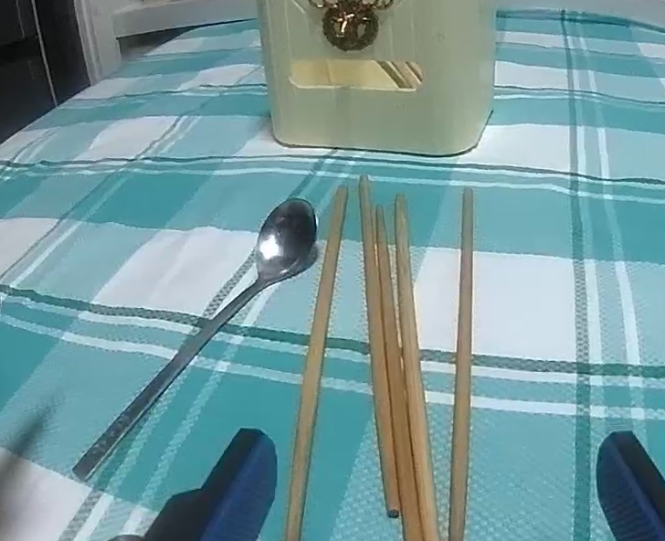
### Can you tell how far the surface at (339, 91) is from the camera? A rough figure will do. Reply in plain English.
The estimated depth of the surface at (339, 91) from the camera is 38 centimeters.

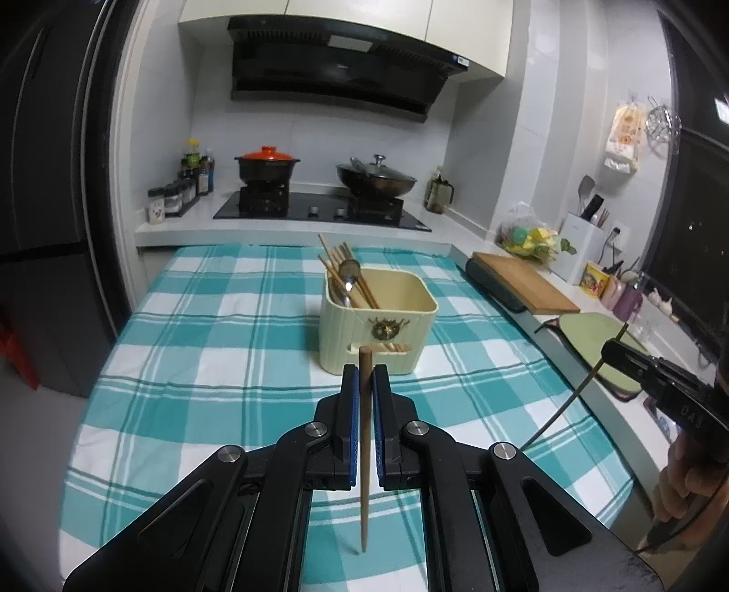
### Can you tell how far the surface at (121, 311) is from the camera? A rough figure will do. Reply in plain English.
The estimated depth of the surface at (121, 311) from the camera is 66 centimeters.

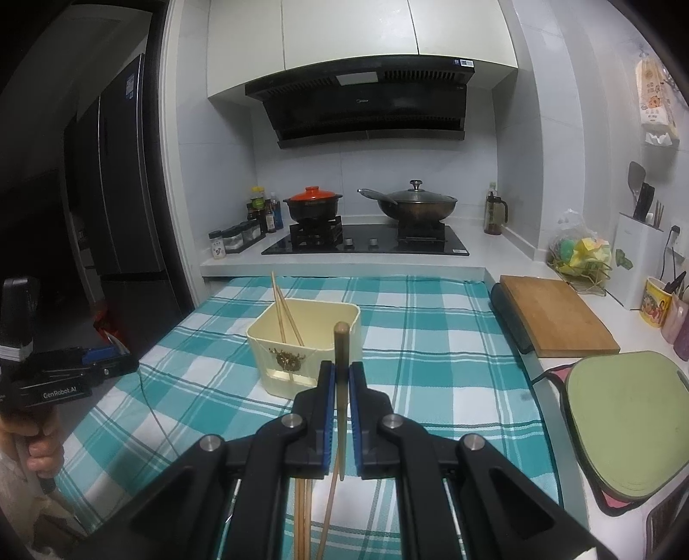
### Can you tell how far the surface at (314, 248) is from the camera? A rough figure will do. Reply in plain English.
The estimated depth of the surface at (314, 248) from the camera is 96 centimeters.

